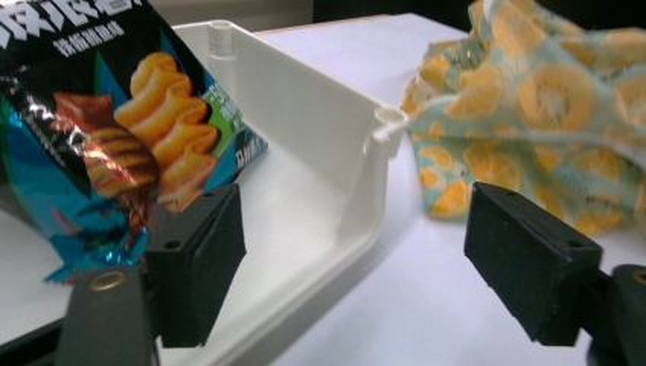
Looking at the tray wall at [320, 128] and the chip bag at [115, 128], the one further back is the tray wall.
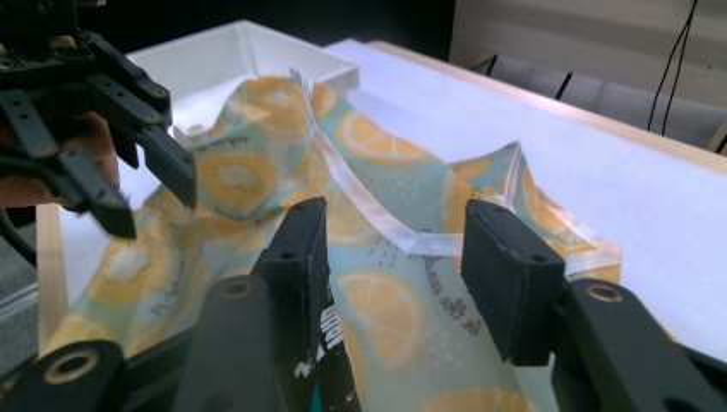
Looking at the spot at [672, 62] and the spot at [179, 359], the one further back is the spot at [672, 62].
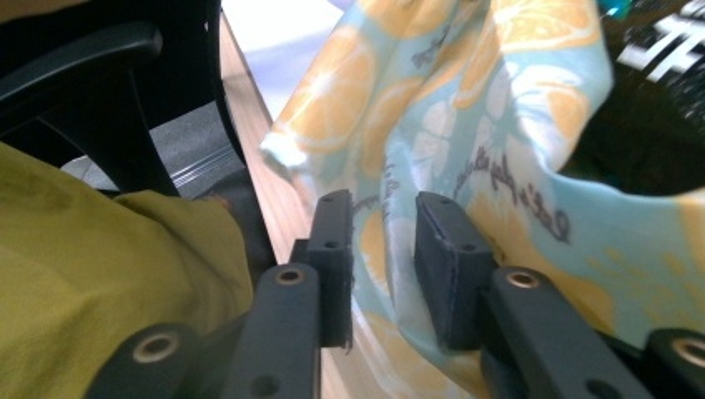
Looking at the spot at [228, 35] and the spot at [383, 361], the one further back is the spot at [228, 35].
